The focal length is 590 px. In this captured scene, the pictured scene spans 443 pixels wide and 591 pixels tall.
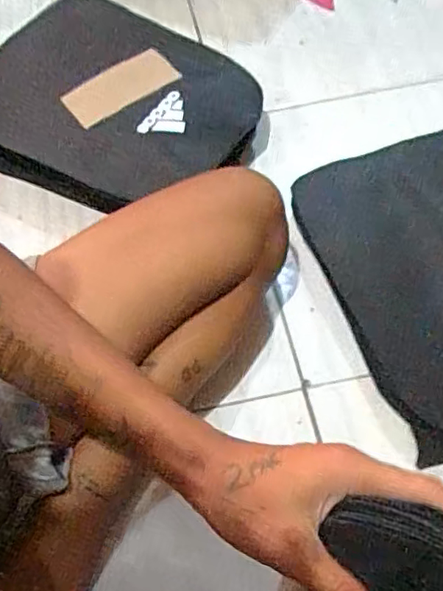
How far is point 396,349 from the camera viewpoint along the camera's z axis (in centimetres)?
63.6

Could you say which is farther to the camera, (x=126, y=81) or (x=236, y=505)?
(x=126, y=81)

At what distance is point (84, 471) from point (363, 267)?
1.233ft

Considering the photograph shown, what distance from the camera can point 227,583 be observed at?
0.556 meters

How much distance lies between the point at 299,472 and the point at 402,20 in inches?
32.77

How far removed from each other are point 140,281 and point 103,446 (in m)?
0.156

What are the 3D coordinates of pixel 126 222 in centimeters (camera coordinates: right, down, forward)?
(-9.0, -6.8, 55.6)

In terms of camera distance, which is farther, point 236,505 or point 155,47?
point 155,47

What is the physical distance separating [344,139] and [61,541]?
0.642m

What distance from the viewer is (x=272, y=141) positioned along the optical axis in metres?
0.852

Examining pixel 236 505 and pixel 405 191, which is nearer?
pixel 236 505

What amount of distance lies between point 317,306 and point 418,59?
451 mm

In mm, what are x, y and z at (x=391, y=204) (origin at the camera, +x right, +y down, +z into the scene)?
(196, -105, 689)

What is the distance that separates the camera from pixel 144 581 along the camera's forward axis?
0.556 m

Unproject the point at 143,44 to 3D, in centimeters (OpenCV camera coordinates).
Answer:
(-10.5, -33.2, 79.4)

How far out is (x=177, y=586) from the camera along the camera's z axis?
1.825ft

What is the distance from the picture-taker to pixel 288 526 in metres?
0.294

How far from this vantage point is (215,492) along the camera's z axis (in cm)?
31.5

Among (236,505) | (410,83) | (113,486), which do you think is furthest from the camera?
(410,83)

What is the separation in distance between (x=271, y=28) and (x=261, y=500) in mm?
809

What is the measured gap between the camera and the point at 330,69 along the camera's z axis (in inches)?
34.16

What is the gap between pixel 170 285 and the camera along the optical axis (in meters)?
0.551

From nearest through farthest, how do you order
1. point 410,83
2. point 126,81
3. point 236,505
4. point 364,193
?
1. point 236,505
2. point 364,193
3. point 126,81
4. point 410,83
